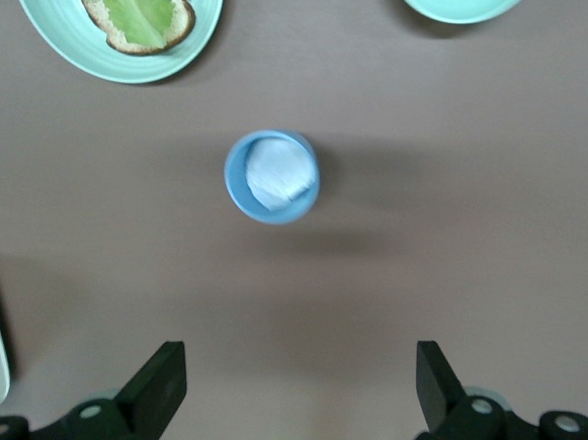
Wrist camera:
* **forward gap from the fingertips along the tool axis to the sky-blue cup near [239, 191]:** 204 millimetres
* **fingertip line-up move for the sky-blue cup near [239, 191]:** 71 millimetres to the left, 54 millimetres up
